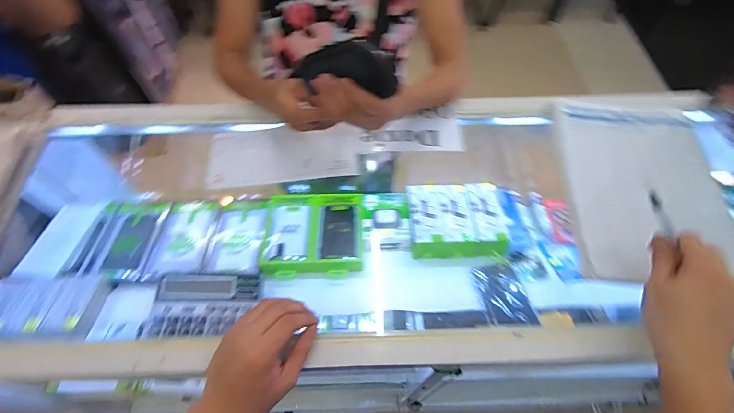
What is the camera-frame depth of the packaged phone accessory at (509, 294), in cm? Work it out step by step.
Edge pixels: (471, 269), (539, 324)
Real size across the line of sight ≈ 16.1 cm
Size in pixels = √((539 − 471)² + (324 − 269)²) = 87 px
Focal length ≈ 380 px
Distance = focal length × real size / size in pixels = 380 × 16.1 / 87 = 70.3 cm
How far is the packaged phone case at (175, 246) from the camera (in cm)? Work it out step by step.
Edge pixels: (216, 203), (141, 280)
Real size across the line of sight ≈ 21.8 cm
Size in pixels = √((216 − 141)² + (280 − 203)²) = 107 px
Distance = focal length × real size / size in pixels = 380 × 21.8 / 107 = 77.4 cm
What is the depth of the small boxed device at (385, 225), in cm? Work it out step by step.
Edge pixels: (387, 192), (387, 251)
Real size across the line of sight ≈ 12.1 cm
Size in pixels = 251 − 192 = 59 px
Distance = focal length × real size / size in pixels = 380 × 12.1 / 59 = 77.9 cm
